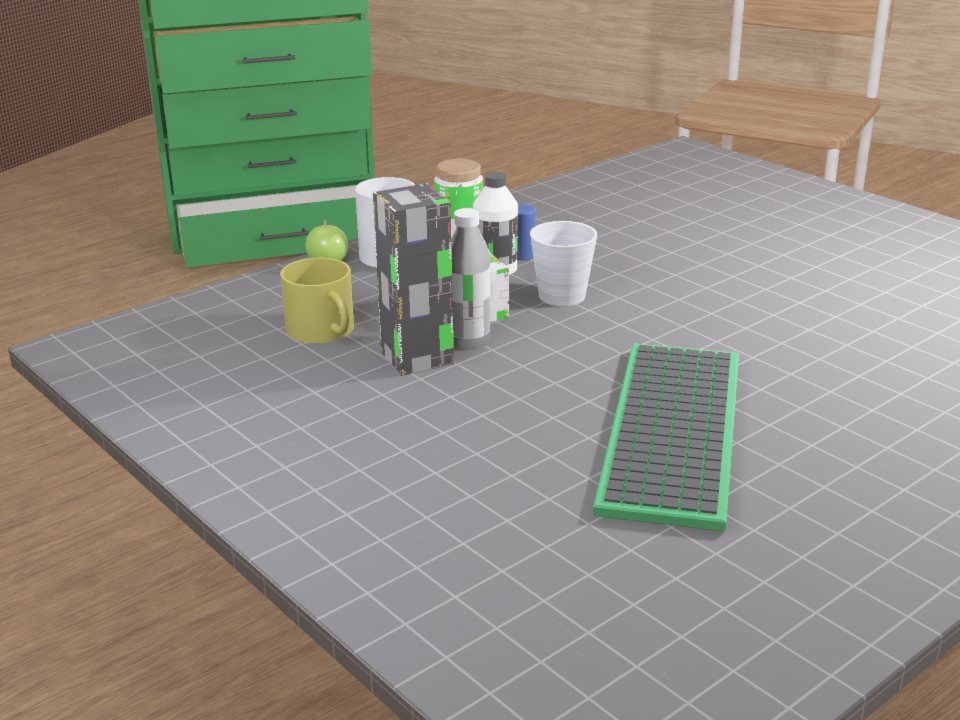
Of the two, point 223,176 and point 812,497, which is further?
point 223,176

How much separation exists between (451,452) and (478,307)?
9.87 inches

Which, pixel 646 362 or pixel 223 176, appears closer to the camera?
pixel 646 362

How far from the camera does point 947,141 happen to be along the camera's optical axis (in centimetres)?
425.5

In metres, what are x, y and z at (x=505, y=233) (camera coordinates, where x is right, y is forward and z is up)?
(0.035, 1.718, 0.176)

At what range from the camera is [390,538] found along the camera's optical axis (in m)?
1.203

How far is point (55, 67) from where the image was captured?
4.280 meters

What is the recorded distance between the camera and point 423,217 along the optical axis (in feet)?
4.624

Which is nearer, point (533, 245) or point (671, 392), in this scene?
point (671, 392)

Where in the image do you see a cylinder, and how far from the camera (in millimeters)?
(524,230), 1770 millimeters

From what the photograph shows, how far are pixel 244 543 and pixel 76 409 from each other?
0.356m

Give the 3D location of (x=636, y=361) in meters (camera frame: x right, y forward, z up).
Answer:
(0.188, 1.483, -0.002)

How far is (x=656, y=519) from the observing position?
1.216m

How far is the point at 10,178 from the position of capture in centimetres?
411.8

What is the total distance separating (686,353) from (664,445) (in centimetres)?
21.3

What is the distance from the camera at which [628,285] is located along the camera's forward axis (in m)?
1.715

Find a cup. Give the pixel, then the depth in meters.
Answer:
[563, 262], 1.617 meters

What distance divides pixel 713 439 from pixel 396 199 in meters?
0.450

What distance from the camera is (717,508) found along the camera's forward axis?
1.213 metres
